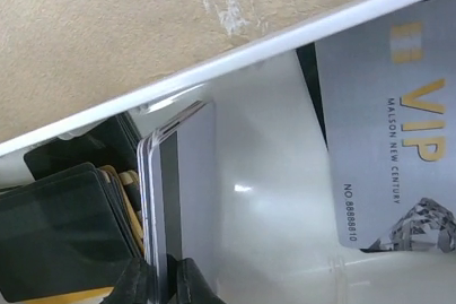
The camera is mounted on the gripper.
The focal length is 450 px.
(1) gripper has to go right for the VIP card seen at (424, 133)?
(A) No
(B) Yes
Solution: B
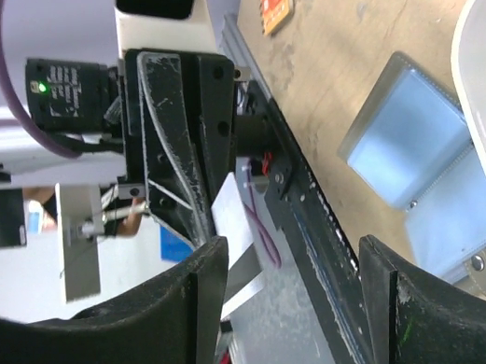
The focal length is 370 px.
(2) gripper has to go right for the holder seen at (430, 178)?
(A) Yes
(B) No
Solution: A
